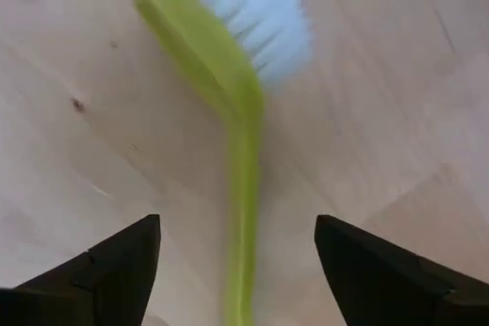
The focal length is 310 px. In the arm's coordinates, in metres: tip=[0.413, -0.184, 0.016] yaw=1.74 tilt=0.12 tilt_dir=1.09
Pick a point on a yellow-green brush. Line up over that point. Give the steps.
Yellow-green brush: at (236, 41)
Where the gripper would land: (220, 199)
Error right in the picture: about 0.005 m
Error up in the picture: about 0.060 m
Picture right, in the arm's axes = (cos(yaw), sin(yaw)) = (cos(1.74), sin(1.74)) = (-0.168, 0.986)
Picture up, in the arm's axes = (-sin(yaw), cos(yaw)) = (-0.986, -0.168)
Move = error right * picture right + error up * picture up = 0.005 * (-0.168, 0.986) + 0.060 * (-0.986, -0.168) = (-0.060, -0.005) m
Goal = tip + move = (0.413, -0.184) + (-0.060, -0.005) = (0.353, -0.189) m
Distance to move = sqrt((-0.060)^2 + (-0.005)^2) = 0.060 m
Already lined up (within 0.02 m)? 0.060 >= 0.02, so no
